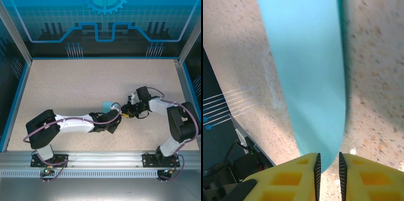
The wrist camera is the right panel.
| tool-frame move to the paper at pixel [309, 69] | 0.017 metres to the left / 0.029 metres up / 0.072 metres forward |
